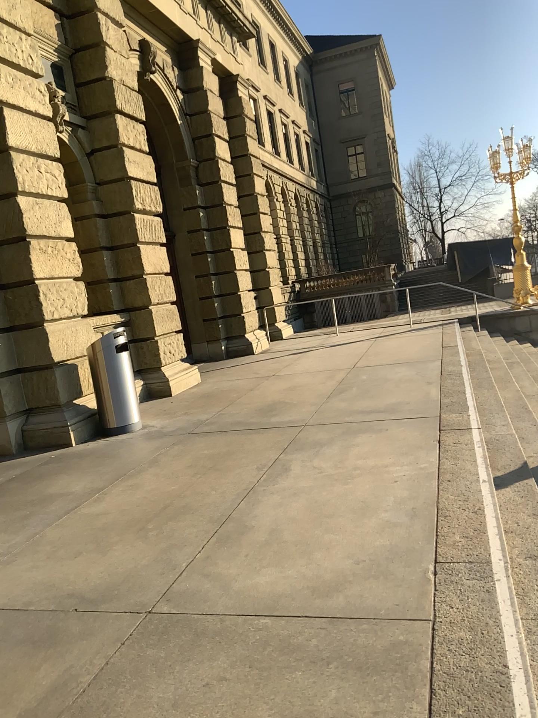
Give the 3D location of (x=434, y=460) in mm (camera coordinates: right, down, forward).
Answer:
(1265, 826, 4512)

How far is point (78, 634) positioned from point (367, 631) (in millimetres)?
1371

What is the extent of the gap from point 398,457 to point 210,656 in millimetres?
2562

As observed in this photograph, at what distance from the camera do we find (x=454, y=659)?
2291 mm

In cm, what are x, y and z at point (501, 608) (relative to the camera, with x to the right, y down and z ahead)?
(101, 111, 256)

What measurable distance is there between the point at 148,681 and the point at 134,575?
98 cm

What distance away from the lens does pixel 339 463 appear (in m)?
4.76

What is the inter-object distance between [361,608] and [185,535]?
1448 mm

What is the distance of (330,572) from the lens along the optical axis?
10.1 ft

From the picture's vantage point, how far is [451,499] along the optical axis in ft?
12.2

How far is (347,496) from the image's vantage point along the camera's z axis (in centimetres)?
406

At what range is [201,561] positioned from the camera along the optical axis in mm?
3402

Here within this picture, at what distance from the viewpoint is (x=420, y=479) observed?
4.18m

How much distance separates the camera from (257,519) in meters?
3.88

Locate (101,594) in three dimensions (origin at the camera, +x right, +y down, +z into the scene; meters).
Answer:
(-0.89, 1.30, 3.18)

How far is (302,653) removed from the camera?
2.45m
